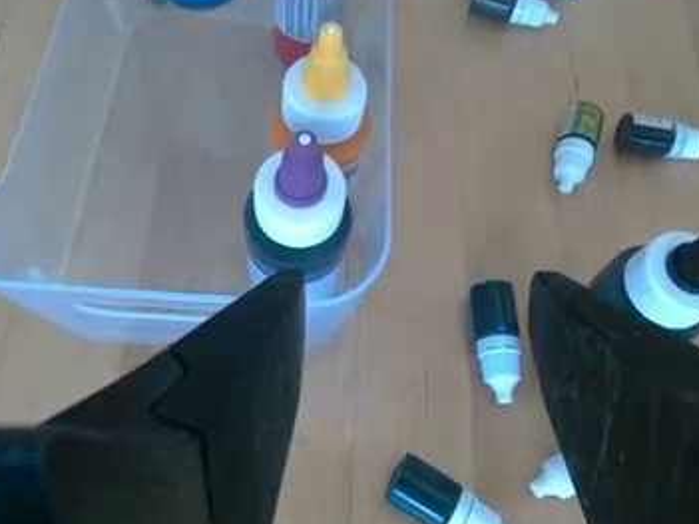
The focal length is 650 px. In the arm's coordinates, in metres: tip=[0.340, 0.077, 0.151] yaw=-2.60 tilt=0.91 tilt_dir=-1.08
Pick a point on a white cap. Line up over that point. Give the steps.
White cap: at (498, 345)
Spot straight below the gripper: (354, 474)
Gap right in the picture ≈ 0.056 m
Gap up in the picture ≈ 0.047 m
Picture right, in the arm's axes = (cos(yaw), sin(yaw)) = (cos(-2.60), sin(-2.60)) = (-0.857, -0.516)
Picture up, in the arm's axes = (-sin(yaw), cos(yaw)) = (0.516, -0.857)
Move = gap right × picture right + gap up × picture up = 0.056 × (-0.857, -0.516) + 0.047 × (0.516, -0.857) = (-0.024, -0.069) m
New position = tip + move = (0.340, 0.077) + (-0.024, -0.069) = (0.316, 0.008) m
Distance to move = √((-0.024)² + (-0.069)²) = 0.073 m
Already lined up (within 0.02 m)? 0.073 ≥ 0.02, so no
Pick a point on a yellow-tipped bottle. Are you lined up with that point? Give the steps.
Yellow-tipped bottle: at (325, 82)
Spot straight below the gripper: (354, 474)
Gap right in the picture ≈ -0.016 m
Gap up in the picture ≈ 0.095 m
Picture right, in the arm's axes = (cos(yaw), sin(yaw)) = (cos(-2.60), sin(-2.60)) = (-0.857, -0.516)
Picture up, in the arm's axes = (-sin(yaw), cos(yaw)) = (0.516, -0.857)
Move = gap right × picture right + gap up × picture up = -0.016 × (-0.857, -0.516) + 0.095 × (0.516, -0.857) = (0.063, -0.073) m
New position = tip + move = (0.340, 0.077) + (0.063, -0.073) = (0.403, 0.004) m
Distance to move = √(0.063² + (-0.073)²) = 0.096 m
Lined up (within 0.02 m)? 0.096 ≥ 0.02, so no
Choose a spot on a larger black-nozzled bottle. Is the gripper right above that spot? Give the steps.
Larger black-nozzled bottle: at (666, 279)
Spot straight below the gripper: (354, 474)
Gap right in the picture ≈ 0.086 m
Gap up in the picture ≈ 0.040 m
Picture right, in the arm's axes = (cos(yaw), sin(yaw)) = (cos(-2.60), sin(-2.60)) = (-0.857, -0.516)
Picture up, in the arm's axes = (-sin(yaw), cos(yaw)) = (0.516, -0.857)
Move = gap right × picture right + gap up × picture up = 0.086 × (-0.857, -0.516) + 0.040 × (0.516, -0.857) = (-0.053, -0.079) m
New position = tip + move = (0.340, 0.077) + (-0.053, -0.079) = (0.287, -0.002) m
Distance to move = √((-0.053)² + (-0.079)²) = 0.095 m
Lined up (within 0.02 m)? 0.095 ≥ 0.02, so no
